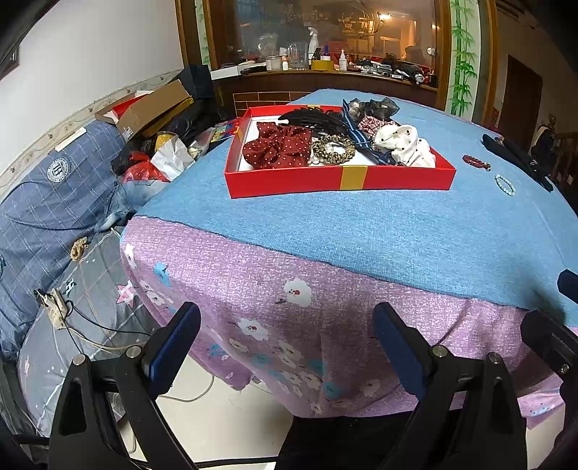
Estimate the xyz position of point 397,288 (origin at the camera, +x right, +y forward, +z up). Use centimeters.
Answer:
(7.1, 12.9, -3.0)

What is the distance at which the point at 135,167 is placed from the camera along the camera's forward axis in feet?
2.453

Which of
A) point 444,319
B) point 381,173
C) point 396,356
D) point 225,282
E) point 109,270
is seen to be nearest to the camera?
point 396,356

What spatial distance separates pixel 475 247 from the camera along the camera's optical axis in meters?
0.152

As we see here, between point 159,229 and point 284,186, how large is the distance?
0.128m

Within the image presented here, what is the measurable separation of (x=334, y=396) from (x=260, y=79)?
125.7cm

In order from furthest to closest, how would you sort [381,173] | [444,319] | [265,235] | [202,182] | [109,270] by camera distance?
[109,270] → [202,182] → [381,173] → [265,235] → [444,319]

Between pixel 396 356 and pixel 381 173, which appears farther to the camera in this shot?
pixel 381 173

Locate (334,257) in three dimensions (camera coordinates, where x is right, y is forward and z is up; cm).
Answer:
(3.2, 14.8, -1.0)

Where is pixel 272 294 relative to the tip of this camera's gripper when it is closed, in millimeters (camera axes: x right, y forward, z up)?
(-9, 9, 2)

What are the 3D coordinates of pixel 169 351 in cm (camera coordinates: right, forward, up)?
(-4.7, 7.2, -4.3)

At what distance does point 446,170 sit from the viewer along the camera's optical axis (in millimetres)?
198

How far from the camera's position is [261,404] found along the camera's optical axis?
0.634 metres

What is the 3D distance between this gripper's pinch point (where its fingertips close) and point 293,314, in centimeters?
1.1

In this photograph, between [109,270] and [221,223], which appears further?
[109,270]

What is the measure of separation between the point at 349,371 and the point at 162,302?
218 millimetres

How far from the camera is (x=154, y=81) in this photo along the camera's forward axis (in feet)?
3.408

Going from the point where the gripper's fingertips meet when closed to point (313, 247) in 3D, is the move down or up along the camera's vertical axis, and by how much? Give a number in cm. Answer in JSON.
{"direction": "up", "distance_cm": 3.1}

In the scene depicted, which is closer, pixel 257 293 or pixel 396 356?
pixel 396 356

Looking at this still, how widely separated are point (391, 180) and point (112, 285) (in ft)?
2.642

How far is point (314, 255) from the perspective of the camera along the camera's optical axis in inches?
5.93

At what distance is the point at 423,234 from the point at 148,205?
0.289 metres

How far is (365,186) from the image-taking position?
211mm

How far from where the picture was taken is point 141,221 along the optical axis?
0.199 metres

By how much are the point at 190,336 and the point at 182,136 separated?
1026mm

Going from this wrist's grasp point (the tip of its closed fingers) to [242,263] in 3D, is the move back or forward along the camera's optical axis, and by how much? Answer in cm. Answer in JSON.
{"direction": "forward", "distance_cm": 2.5}

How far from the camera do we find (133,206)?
722 millimetres
